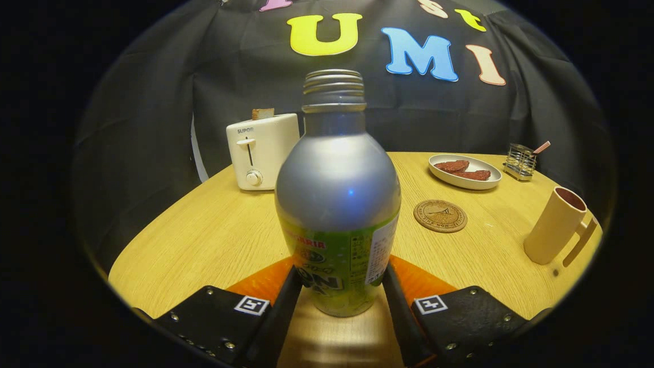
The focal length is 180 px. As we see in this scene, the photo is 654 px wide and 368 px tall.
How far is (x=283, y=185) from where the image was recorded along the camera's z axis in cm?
8.1

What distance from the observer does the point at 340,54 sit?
0.508m

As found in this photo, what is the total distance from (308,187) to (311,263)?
4.9cm

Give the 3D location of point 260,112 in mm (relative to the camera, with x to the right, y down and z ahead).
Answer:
(-142, -169, 340)

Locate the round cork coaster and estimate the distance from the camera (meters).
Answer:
[440,215], 0.231 meters

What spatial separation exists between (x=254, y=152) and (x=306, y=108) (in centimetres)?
26.1

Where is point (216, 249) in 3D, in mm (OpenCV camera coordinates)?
(-150, 101, 197)

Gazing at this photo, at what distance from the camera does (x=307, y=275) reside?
98mm

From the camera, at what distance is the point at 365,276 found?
9.2 cm

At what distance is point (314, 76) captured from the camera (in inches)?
2.77

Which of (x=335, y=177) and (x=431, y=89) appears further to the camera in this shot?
(x=431, y=89)

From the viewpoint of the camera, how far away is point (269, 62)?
0.527 metres

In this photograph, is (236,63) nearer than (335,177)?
No

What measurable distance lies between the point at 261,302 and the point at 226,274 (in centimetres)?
13.2

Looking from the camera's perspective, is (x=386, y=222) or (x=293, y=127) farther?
(x=293, y=127)

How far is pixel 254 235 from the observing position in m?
0.228

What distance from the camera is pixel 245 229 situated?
239 millimetres

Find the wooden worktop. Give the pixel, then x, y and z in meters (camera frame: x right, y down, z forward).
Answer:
(213, 239), at (-0.168, 0.092, 0.216)

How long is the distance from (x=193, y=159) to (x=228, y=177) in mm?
435

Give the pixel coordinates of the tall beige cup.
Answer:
(553, 224)
